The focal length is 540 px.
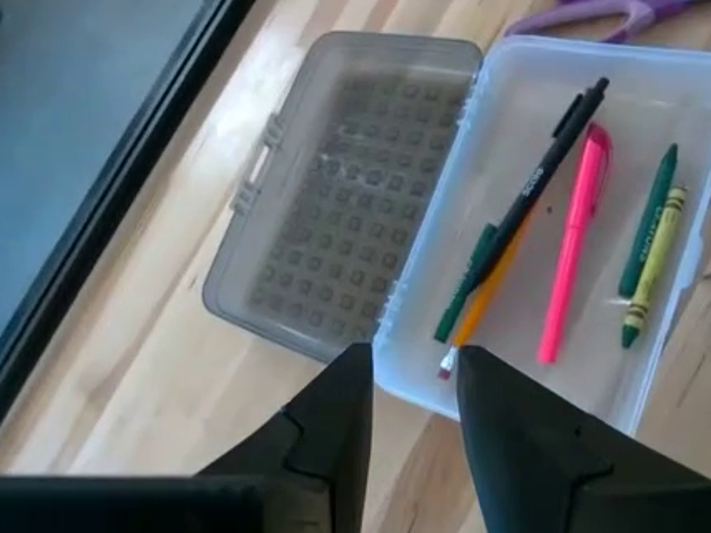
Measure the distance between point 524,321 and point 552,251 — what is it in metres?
0.043

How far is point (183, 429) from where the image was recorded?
37.5 centimetres

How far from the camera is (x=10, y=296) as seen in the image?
6.766 ft

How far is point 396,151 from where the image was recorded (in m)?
0.357

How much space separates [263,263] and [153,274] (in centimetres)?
11.1

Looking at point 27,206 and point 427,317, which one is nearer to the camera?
point 427,317

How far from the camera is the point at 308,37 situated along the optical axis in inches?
17.28

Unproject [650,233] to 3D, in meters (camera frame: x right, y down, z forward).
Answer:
(0.154, -0.017, 0.274)

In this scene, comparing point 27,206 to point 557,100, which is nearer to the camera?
point 557,100

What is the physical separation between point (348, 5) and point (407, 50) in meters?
0.093

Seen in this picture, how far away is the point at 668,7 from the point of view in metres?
0.308

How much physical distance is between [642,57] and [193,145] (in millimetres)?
339

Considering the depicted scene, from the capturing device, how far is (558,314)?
0.922 feet

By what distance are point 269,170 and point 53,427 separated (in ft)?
0.880

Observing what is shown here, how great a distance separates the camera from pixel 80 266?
1.528 feet

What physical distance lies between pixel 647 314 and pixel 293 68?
1.044ft

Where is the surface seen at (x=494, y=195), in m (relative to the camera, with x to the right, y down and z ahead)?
(0.084, -0.043, 0.322)

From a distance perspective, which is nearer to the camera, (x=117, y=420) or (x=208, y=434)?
(x=208, y=434)

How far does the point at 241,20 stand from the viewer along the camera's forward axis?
1.571 feet

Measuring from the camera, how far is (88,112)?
7.312ft

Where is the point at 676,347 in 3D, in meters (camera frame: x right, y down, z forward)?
(0.161, 0.041, 0.260)

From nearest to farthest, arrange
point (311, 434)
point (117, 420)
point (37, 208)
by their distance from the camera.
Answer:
point (311, 434)
point (117, 420)
point (37, 208)

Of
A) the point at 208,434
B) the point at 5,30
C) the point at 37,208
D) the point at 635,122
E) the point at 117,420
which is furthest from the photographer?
the point at 5,30
